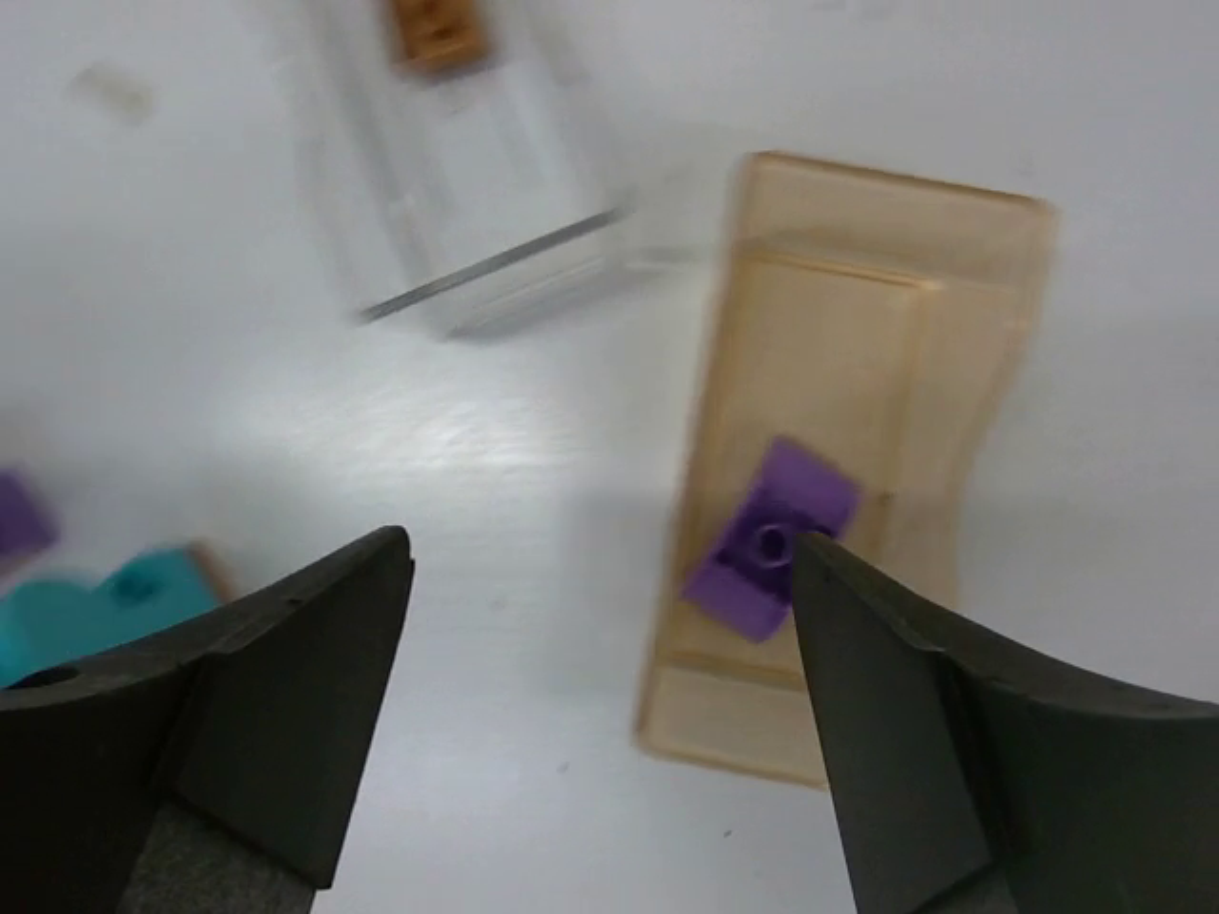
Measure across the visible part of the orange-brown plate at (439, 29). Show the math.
True span ~ 3.2 cm
Edge pixels: (393, 38), (488, 38)
Span in the image = 488 - 393 = 95 px
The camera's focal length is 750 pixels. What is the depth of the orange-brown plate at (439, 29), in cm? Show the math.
Distance from the camera = focal length * true span / span in the image = 750 * 3.2 / 95 = 25.3 cm
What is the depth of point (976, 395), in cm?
25.1
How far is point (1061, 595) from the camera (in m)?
0.251
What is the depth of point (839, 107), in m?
0.253
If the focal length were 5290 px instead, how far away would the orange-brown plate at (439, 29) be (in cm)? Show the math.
Distance from the camera = focal length * true span / span in the image = 5290 * 3.2 / 95 = 178.2 cm
